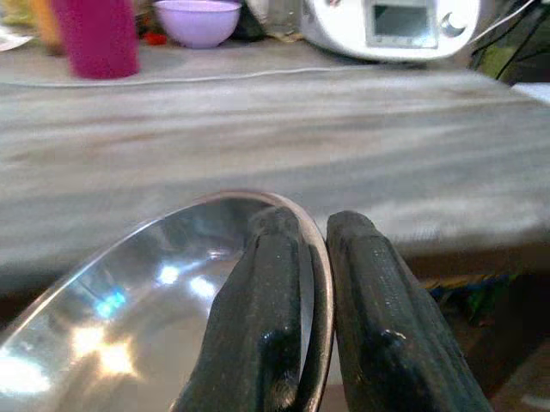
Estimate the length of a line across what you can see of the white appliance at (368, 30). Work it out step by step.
Actual size ≈ 29.5 cm
Endpoints: (301, 30), (473, 30)
Size in pixels = 473 - 301 = 172 px
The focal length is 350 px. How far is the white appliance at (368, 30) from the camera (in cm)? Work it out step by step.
Distance from the camera = focal length × actual size / size in pixels = 350 × 29.5 / 172 = 60.0 cm
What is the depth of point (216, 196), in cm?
17.1
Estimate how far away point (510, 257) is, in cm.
25.0
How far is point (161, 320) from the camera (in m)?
0.170
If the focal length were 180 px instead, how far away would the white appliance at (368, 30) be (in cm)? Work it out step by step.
Distance from the camera = focal length × actual size / size in pixels = 180 × 29.5 / 172 = 30.9 cm
